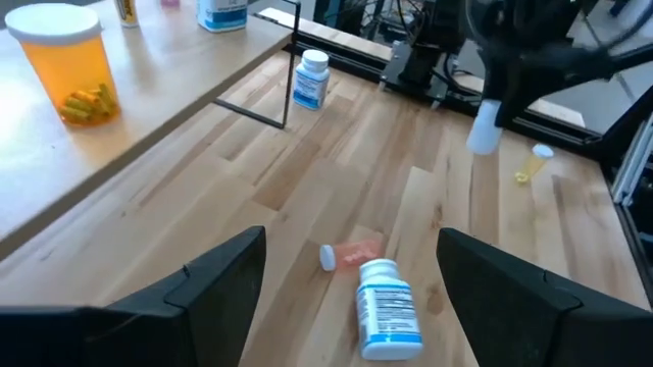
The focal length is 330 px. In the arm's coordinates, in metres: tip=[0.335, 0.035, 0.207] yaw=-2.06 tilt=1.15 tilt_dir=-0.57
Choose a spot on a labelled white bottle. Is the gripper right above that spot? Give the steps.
Labelled white bottle: at (388, 308)
Spot straight below the gripper: below the picture
Gap right in the picture ≈ 0.073 m
Gap up in the picture ≈ 0.066 m
Picture right, in the arm's axes = (cos(yaw), sin(yaw)) = (cos(-2.06), sin(-2.06)) = (-0.470, -0.883)
Picture up, in the arm's axes = (-sin(yaw), cos(yaw)) = (0.883, -0.470)
Move = gap right × picture right + gap up × picture up = 0.073 × (-0.470, -0.883) + 0.066 × (0.883, -0.470) = (0.024, -0.095) m
Target = tip + move = (0.335, 0.035) + (0.024, -0.095) = (0.359, -0.060) m
Distance to move = √(0.024² + (-0.095)²) = 0.098 m
Lined up (within 0.02 m)? 0.098 ≥ 0.02, so no
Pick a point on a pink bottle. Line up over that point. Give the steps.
Pink bottle: at (352, 251)
Spot straight below the gripper: below the picture
Gap right in the picture ≈ 0.051 m
Gap up in the picture ≈ 0.141 m
Picture right, in the arm's axes = (cos(yaw), sin(yaw)) = (cos(-2.06), sin(-2.06)) = (-0.470, -0.883)
Picture up, in the arm's axes = (-sin(yaw), cos(yaw)) = (0.883, -0.470)
Move = gap right × picture right + gap up × picture up = 0.051 × (-0.470, -0.883) + 0.141 × (0.883, -0.470) = (0.101, -0.111) m
Target = tip + move = (0.335, 0.035) + (0.101, -0.111) = (0.436, -0.076) m
Distance to move = √(0.101² + (-0.111)²) = 0.150 m
Lined up before moving (within 0.02 m)? 0.150 ≥ 0.02, so no
